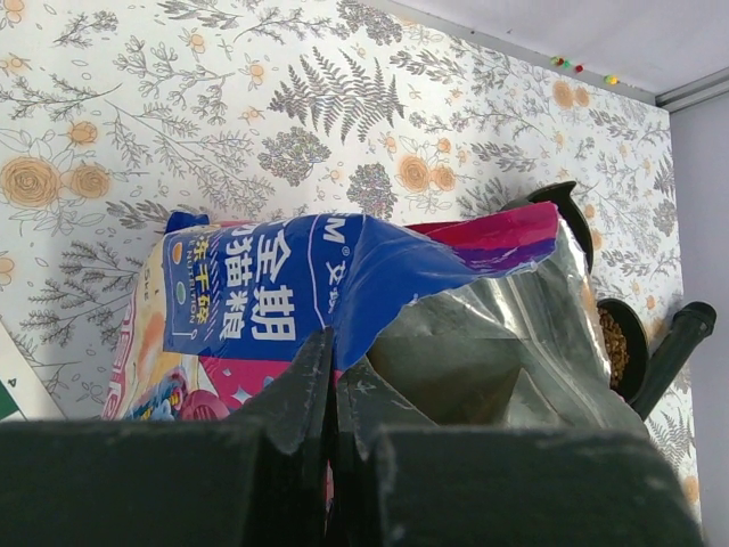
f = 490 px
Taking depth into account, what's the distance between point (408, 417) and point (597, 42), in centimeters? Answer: Roughly 74.2 cm
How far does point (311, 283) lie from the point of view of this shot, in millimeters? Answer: Roughly 175 mm
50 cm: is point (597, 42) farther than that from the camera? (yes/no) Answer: Yes
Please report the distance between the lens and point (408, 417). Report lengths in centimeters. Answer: Roughly 8.4 cm
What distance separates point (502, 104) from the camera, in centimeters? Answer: Roughly 62.1 cm
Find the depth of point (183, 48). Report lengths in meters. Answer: Roughly 0.426 m
